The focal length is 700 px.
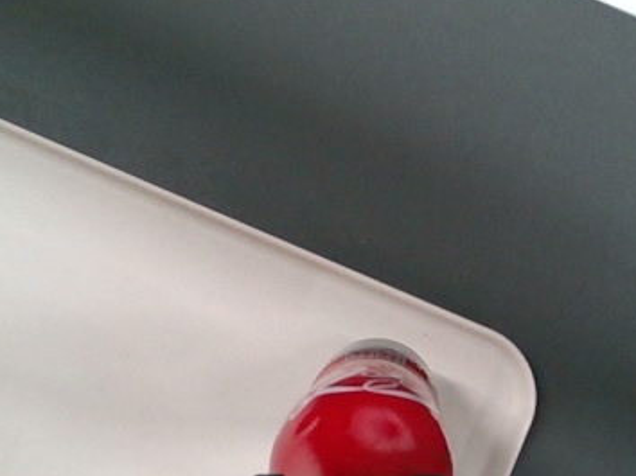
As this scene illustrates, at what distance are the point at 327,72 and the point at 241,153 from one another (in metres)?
0.062

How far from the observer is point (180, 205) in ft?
1.197

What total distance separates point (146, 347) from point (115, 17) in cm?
17.5

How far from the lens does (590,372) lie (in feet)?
1.098

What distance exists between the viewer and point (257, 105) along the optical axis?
369 mm

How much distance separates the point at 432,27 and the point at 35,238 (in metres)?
0.233

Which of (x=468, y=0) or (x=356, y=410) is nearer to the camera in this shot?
(x=356, y=410)

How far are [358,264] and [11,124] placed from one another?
19.4 cm

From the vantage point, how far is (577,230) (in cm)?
34.5

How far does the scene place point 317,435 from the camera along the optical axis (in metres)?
0.161

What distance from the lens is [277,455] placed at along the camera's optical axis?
170 millimetres

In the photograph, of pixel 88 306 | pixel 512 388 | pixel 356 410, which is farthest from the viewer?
pixel 88 306

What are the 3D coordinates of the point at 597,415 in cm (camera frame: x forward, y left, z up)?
(33.1, -14.0, -8.9)

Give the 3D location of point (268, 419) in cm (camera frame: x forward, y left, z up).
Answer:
(34.5, 2.4, -9.1)

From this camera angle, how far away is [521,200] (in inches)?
13.77

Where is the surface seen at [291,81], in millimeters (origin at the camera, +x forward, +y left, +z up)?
(369, 13, 81)

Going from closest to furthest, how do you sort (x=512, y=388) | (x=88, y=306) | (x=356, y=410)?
(x=356, y=410) < (x=512, y=388) < (x=88, y=306)

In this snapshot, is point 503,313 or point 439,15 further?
point 439,15

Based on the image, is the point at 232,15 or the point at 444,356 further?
the point at 232,15

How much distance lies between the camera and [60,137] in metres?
0.376

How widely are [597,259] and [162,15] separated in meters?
0.260

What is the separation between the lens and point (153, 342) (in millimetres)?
356

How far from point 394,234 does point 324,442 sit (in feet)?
0.673
